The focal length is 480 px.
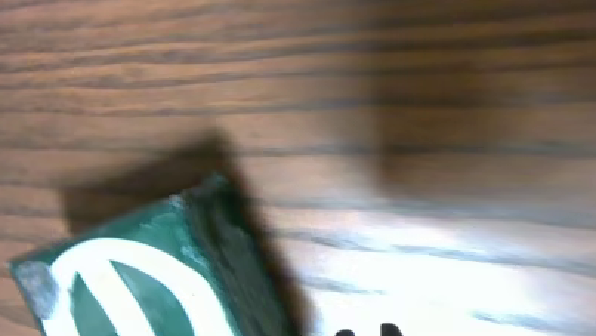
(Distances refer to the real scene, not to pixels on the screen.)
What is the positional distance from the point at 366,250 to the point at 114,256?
6.6 centimetres

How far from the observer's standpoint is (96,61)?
146 mm

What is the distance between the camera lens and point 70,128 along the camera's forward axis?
154 millimetres

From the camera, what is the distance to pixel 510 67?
0.110 meters

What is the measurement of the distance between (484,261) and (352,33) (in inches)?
2.68

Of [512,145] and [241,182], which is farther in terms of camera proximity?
[241,182]

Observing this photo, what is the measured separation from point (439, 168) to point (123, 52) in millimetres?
94

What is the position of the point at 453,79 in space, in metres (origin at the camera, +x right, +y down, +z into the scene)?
(0.038, -0.022, 0.115)

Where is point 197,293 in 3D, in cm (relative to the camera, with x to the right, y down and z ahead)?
(-2.5, 3.2, 12.3)

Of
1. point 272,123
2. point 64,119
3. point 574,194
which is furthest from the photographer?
point 64,119

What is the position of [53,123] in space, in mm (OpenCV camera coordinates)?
(-74, -13, 156)

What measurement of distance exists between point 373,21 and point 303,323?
3.46 inches

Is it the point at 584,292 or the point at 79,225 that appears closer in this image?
the point at 584,292

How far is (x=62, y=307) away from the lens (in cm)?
13.7

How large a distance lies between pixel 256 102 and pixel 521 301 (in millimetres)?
89

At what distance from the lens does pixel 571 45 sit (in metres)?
0.105

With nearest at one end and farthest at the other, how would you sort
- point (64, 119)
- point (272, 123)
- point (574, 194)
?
point (574, 194) → point (272, 123) → point (64, 119)

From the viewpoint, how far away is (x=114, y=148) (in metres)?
0.151

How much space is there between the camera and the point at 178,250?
0.122 meters

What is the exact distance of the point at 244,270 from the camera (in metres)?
0.133

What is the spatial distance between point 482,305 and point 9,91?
0.154 meters

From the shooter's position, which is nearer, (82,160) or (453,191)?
(453,191)

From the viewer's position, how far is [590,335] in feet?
0.381
